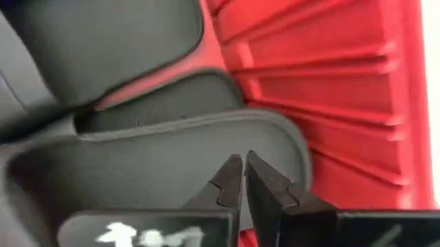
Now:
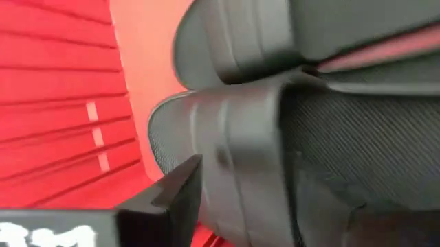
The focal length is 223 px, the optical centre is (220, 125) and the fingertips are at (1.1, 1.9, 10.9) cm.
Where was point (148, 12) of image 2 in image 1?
out of view
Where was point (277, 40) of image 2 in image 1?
[36, 98]
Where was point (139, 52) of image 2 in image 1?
out of view
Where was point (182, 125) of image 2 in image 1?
out of view
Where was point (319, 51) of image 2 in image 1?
[86, 96]
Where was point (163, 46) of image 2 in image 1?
out of view
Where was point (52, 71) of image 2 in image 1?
out of view
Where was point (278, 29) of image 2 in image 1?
[32, 88]
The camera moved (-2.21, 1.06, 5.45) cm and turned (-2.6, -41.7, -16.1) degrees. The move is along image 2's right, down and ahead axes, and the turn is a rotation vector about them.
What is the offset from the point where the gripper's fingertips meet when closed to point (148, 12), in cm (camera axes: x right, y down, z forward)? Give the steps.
In image 1: out of view, so can't triangulate
Depth ≈ 26.4 cm
Right of the camera ≈ -8.7 cm
Down from the camera ≈ -13.5 cm
Offset = (right, down, depth) - fingertips = (-8.7, -13.5, 26.4) - (1.1, 1.9, 10.9) = (-9.8, -15.4, 15.5) cm
If I closed now, would that point be between the fingertips? no
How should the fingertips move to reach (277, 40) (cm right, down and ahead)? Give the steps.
In image 1: (36, 98)
Lens distortion: small
Without the rotation = (36, 98) rotated by (2.6, 41.7, 16.1) degrees = (238, 75)
Disparity in x = 238 - 277 = -39 px
Pixels from centre = 238 - 220 = 18 px
Depth = (focal length · move right - pixels from centre · move ahead) / disparity = (223 · (-2.21) - 18 · 5.45) / (-39) = (-492.83 - 98.1) / (-39) = -590.93 / (-39) = 15.2 cm
Right of the camera = (x - centre x) · depth / focal length = (277 - 220) · 15.2 / 223 = 3.9 cm
Down from the camera = (y - centre y) · depth / focal length = (40 - 125) · 15.2 / 223 = -5.8 cm
Offset = (right, down, depth) - fingertips = (3.9, -5.8, 15.2) - (1.1, 1.9, 10.9) = (2.8, -7.7, 4.3) cm
If I closed now, would that point be between the fingertips? no
